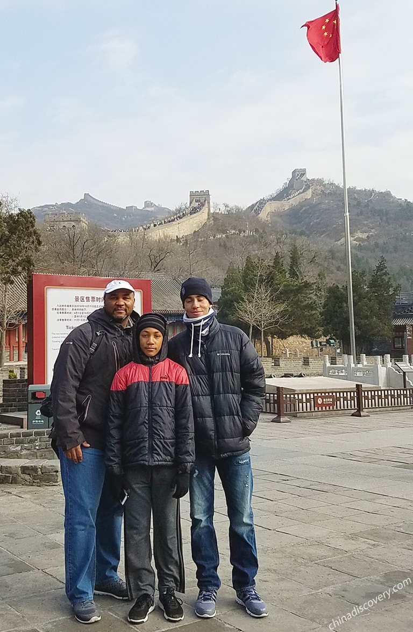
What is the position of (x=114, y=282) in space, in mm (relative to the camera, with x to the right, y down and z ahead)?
(-528, -191, 3633)

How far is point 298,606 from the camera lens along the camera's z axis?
3398 mm

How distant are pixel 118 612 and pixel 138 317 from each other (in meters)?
1.62

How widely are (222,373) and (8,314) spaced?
1095 inches

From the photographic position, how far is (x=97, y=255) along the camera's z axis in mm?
42250

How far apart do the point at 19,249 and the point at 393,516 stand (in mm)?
16831

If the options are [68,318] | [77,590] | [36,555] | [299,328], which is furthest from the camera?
[299,328]

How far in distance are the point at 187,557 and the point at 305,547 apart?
34.1 inches

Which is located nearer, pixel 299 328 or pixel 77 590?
pixel 77 590

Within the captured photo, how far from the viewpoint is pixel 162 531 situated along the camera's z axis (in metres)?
3.35

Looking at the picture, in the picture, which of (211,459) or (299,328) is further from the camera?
(299,328)

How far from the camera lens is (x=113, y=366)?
11.3 ft

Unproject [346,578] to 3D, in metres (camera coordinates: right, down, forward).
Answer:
(0.85, 1.60, 3.86)

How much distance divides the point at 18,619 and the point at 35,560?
1009 mm

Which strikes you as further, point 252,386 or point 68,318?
point 68,318

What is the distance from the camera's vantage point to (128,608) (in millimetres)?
3410

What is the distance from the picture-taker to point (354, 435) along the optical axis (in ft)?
37.8

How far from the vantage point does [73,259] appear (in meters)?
40.8

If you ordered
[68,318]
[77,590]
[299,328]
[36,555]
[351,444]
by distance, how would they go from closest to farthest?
[77,590] < [36,555] < [68,318] < [351,444] < [299,328]

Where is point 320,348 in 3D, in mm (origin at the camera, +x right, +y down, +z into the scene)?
(7356, 2122, 41062)

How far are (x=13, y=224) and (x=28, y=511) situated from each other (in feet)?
51.5

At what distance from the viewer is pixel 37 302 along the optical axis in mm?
8305

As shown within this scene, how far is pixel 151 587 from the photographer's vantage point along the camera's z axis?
3324mm
